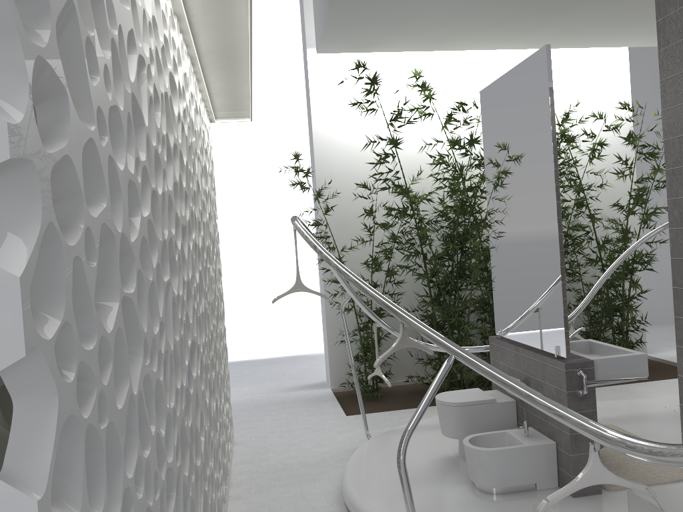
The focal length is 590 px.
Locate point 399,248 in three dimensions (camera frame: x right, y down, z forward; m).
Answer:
(0.76, -0.10, 7.75)

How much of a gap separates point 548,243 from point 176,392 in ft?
8.65

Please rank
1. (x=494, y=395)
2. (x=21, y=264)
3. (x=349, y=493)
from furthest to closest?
(x=494, y=395), (x=349, y=493), (x=21, y=264)

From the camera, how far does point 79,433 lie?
100cm

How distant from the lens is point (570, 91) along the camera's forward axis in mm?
8094

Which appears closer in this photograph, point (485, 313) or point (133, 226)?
point (133, 226)

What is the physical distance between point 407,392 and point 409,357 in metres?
0.55

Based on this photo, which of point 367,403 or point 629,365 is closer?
point 629,365

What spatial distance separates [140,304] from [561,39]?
649cm

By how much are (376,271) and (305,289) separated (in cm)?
280

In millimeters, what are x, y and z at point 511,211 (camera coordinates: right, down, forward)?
(1254, -328, 4371)

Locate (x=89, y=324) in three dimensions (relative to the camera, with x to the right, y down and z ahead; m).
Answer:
(-0.48, 0.13, 1.13)

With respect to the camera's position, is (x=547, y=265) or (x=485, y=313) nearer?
(x=547, y=265)

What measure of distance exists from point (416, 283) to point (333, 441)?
2.82m

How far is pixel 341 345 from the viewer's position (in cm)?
764

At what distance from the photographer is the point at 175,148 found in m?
2.73

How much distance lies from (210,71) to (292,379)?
5107 millimetres

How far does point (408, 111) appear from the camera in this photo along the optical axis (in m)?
7.76

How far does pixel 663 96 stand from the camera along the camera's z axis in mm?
2654

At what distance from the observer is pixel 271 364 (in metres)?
9.56

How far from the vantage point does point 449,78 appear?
25.7 feet

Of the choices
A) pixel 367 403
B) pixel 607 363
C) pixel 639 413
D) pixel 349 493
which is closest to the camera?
pixel 607 363

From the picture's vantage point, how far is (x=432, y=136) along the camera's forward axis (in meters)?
7.81
